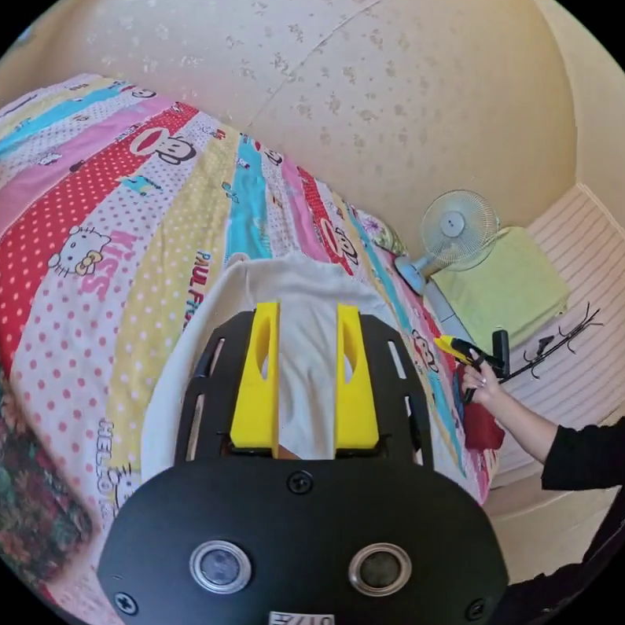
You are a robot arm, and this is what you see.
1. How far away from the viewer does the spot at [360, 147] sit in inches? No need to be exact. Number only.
40
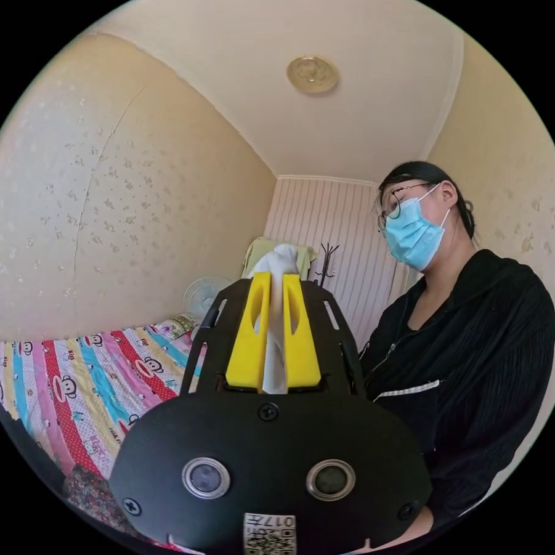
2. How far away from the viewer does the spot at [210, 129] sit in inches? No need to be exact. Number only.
59
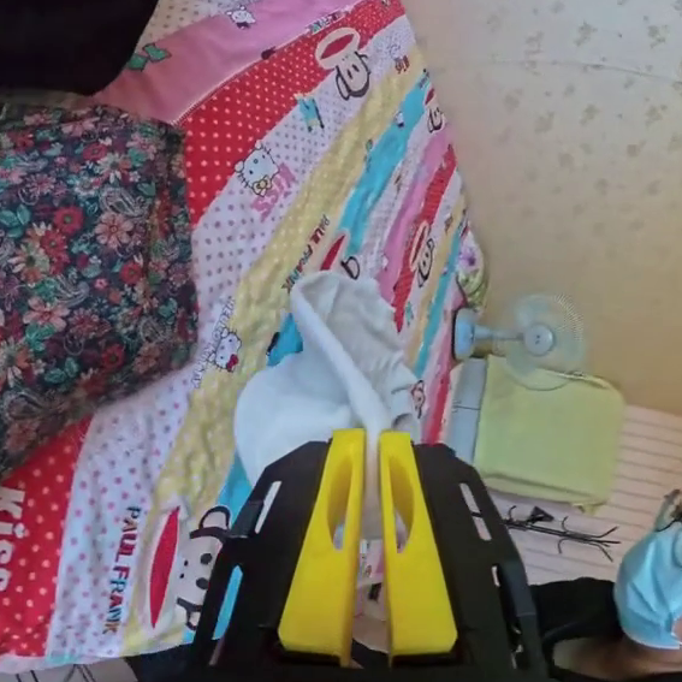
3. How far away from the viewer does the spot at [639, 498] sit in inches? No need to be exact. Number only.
77
